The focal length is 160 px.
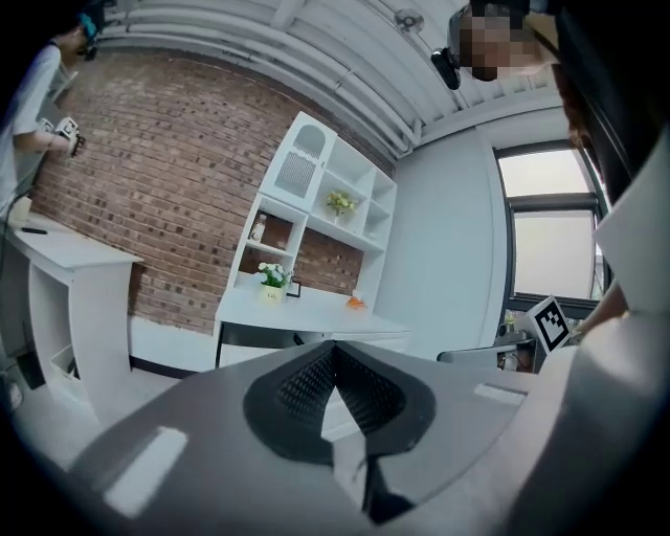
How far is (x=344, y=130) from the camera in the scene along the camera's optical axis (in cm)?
136.7

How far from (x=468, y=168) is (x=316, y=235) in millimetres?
1569

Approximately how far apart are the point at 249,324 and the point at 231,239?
2.451 ft

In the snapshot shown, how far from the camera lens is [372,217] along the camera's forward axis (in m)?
1.388

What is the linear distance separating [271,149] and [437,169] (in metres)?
1.623

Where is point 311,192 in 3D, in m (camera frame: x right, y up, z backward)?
(-0.134, 0.415, -0.859)

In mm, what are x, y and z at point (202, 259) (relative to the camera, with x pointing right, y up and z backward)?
(-824, 31, -820)

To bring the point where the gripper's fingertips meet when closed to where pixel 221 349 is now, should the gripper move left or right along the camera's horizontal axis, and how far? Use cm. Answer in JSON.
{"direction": "left", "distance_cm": 35.6}

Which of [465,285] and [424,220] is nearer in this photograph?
[465,285]

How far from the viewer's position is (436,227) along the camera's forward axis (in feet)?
4.212

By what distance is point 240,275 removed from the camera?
87.4 centimetres

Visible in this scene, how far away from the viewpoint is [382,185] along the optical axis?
1341mm

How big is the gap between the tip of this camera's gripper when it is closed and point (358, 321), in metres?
0.726

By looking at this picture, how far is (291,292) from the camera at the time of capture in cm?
103.5

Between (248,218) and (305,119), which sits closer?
(248,218)

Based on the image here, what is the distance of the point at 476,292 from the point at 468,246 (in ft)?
1.196

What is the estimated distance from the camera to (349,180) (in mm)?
1309

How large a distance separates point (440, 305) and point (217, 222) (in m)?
1.704

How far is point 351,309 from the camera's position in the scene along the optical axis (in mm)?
1125

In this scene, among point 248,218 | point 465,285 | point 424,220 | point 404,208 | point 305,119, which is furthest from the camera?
point 404,208

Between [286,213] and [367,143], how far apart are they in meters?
1.447

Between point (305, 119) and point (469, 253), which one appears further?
point (469, 253)

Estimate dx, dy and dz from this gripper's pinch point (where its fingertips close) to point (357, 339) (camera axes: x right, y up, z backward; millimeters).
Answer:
(88, -265, -515)

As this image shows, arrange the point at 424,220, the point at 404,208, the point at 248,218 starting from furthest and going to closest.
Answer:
the point at 404,208
the point at 424,220
the point at 248,218

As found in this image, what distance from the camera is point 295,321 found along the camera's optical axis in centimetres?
52.3

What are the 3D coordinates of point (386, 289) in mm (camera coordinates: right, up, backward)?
(526, -257, -1546)

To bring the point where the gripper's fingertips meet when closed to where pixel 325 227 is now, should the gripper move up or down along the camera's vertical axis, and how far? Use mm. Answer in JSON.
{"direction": "up", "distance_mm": 300}
